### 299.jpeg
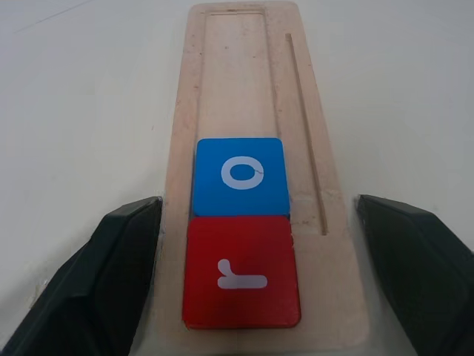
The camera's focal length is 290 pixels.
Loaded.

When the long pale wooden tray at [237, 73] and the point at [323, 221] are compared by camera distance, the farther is the long pale wooden tray at [237, 73].
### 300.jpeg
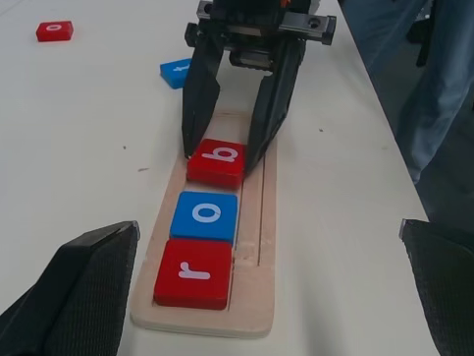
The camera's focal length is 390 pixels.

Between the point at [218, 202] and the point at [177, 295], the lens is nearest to the point at [177, 295].
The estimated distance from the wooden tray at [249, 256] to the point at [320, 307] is 3.9cm.
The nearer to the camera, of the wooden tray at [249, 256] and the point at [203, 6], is the wooden tray at [249, 256].
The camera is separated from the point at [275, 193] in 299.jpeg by 9.4cm.
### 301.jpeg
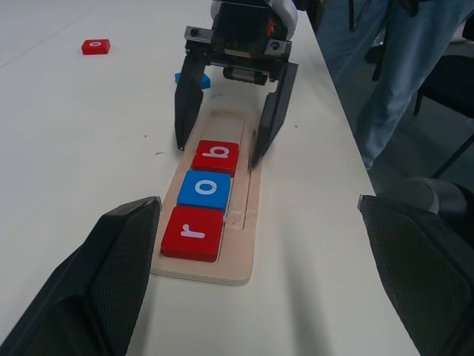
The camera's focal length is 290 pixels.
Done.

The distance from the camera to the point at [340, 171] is 22.8cm.
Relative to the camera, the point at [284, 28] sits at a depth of 21.2cm.
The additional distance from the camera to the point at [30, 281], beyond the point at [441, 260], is 9.3cm.
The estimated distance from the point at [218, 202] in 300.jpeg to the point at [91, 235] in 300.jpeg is 11.6cm.
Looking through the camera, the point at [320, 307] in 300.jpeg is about 16.9cm away.
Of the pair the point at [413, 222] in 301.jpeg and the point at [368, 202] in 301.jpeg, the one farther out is the point at [368, 202] in 301.jpeg.
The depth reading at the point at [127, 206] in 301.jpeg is 8.5cm.
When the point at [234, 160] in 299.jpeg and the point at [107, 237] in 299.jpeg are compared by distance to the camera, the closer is the point at [107, 237] in 299.jpeg.
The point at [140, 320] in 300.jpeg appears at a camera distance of 15.8cm.
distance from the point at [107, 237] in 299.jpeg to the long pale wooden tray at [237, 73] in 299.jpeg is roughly 10.2cm
